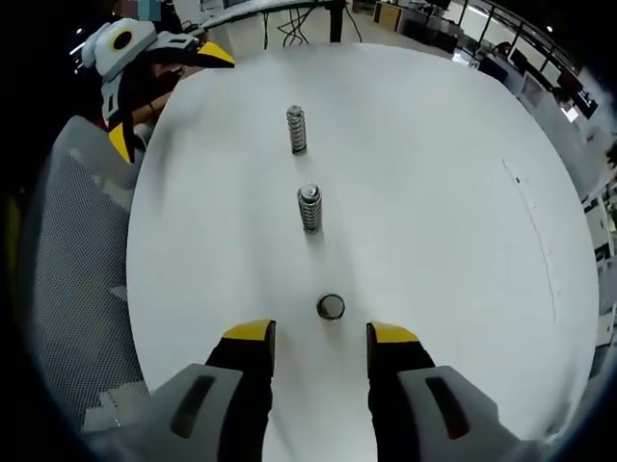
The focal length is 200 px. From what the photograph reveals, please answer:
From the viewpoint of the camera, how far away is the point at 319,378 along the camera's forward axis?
136mm

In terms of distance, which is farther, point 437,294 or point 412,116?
point 412,116

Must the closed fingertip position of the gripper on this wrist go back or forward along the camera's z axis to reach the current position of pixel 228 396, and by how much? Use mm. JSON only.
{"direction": "back", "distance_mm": 79}

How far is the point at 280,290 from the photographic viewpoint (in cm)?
16.2

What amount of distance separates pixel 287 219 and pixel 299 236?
1.9 centimetres

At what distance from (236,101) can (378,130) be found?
21.6 cm

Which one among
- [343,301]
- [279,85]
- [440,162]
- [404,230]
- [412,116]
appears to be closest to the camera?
[343,301]

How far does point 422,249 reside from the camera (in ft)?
0.56

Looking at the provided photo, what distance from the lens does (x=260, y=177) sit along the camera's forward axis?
0.648 feet

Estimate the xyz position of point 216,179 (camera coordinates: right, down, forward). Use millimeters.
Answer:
(-110, -61, 199)

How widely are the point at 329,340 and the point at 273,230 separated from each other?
105 mm

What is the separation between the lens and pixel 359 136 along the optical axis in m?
0.22

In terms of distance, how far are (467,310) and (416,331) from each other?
0.203ft

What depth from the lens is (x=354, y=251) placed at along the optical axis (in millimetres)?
172

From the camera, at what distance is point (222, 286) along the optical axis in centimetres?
16.2

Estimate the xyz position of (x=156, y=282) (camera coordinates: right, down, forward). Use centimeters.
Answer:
(-16.7, 5.0, 16.1)

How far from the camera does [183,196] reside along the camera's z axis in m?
0.19

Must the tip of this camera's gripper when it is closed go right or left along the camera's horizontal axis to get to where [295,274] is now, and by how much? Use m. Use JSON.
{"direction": "left", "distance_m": 0.022}

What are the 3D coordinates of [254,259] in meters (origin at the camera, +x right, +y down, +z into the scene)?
(-0.054, 0.021, 0.170)

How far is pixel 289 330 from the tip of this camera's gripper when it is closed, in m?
0.04

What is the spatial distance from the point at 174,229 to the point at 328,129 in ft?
0.68

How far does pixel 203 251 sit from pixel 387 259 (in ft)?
0.55

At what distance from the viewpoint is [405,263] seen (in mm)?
168

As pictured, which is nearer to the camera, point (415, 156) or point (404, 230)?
point (404, 230)

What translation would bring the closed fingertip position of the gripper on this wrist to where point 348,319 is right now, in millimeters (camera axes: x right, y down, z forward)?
(22, 6, 28)

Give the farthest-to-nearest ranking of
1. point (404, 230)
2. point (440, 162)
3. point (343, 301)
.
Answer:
point (440, 162) > point (404, 230) > point (343, 301)

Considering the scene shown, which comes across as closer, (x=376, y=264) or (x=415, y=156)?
(x=376, y=264)
